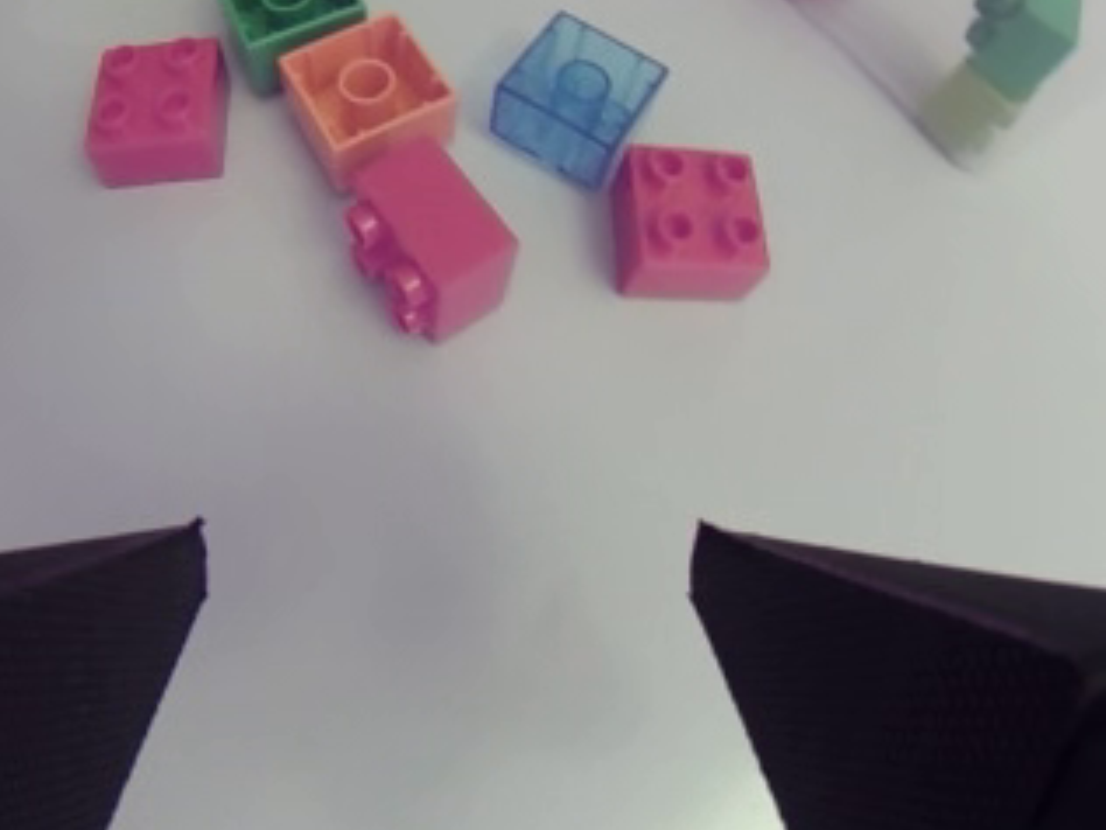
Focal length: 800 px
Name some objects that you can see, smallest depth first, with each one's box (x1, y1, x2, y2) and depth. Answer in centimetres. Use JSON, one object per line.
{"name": "blue translucent toy brick", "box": [490, 14, 668, 189], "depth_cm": 18.0}
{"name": "orange toy brick", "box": [280, 14, 458, 193], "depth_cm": 18.4}
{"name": "light green toy brick", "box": [917, 67, 1022, 165], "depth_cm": 19.3}

